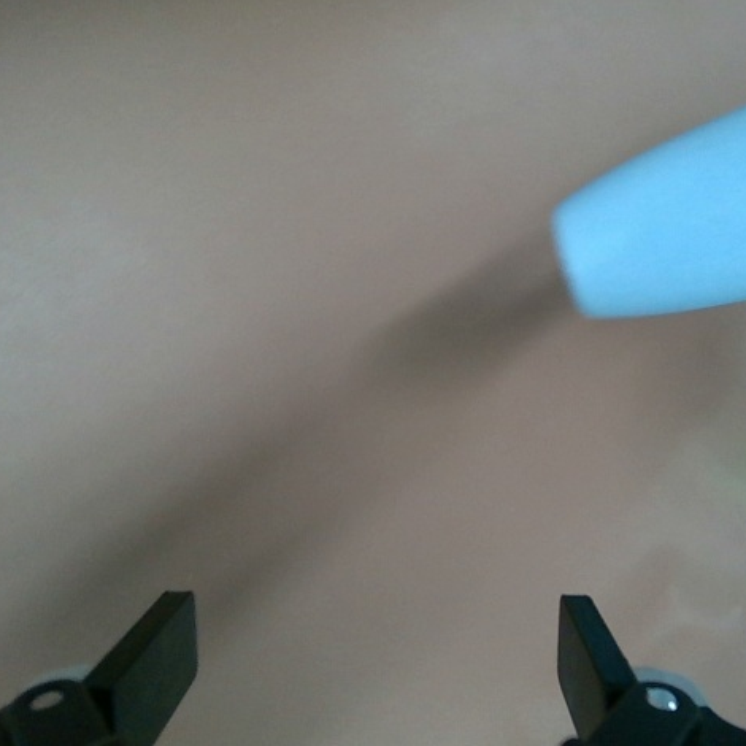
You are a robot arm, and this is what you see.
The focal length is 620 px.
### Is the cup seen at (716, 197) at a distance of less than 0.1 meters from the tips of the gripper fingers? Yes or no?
No

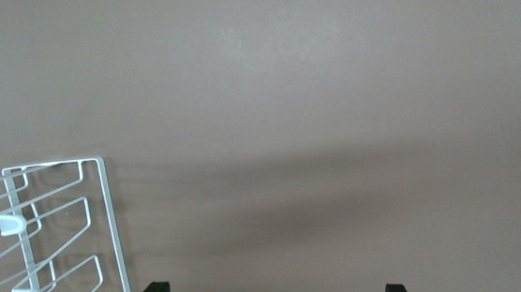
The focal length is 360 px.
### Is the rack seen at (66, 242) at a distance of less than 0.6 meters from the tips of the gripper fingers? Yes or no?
Yes

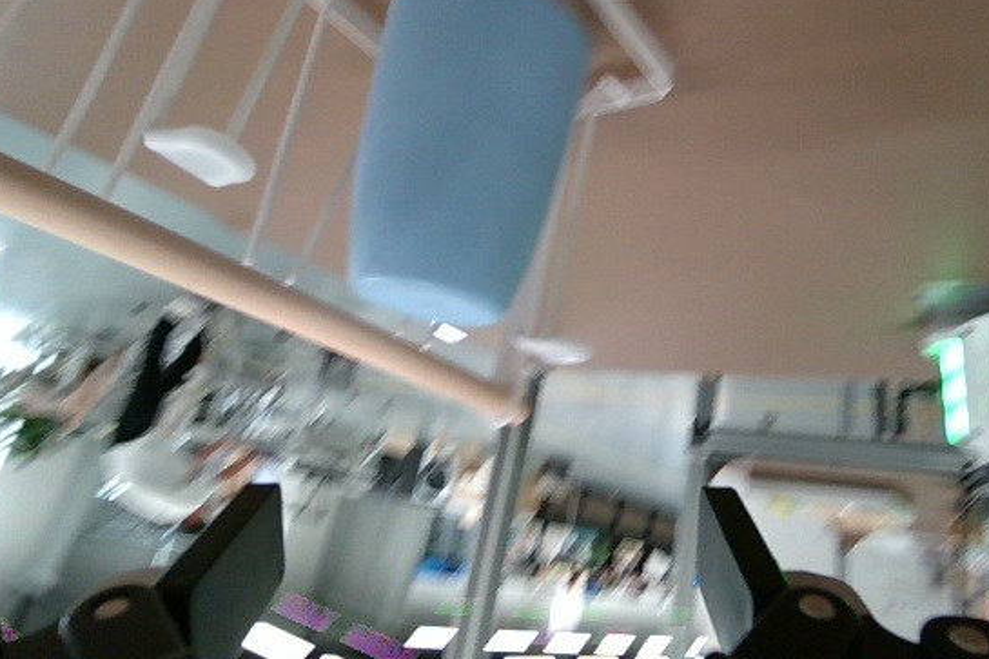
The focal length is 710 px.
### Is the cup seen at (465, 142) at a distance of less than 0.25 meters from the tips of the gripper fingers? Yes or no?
Yes

